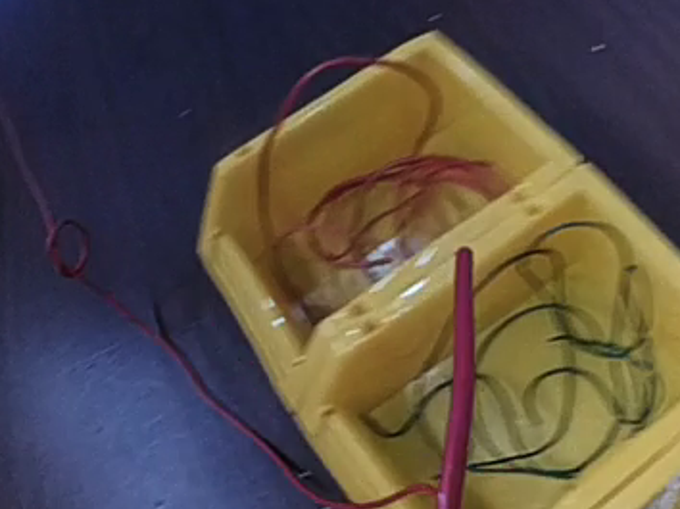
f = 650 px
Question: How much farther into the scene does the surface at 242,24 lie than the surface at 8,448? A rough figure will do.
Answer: about 12 centimeters

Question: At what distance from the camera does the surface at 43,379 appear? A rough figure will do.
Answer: about 41 centimeters

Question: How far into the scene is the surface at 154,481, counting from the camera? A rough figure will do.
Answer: about 35 centimeters

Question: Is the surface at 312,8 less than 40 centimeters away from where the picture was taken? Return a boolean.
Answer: false

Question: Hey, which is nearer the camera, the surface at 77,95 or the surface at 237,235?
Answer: the surface at 237,235

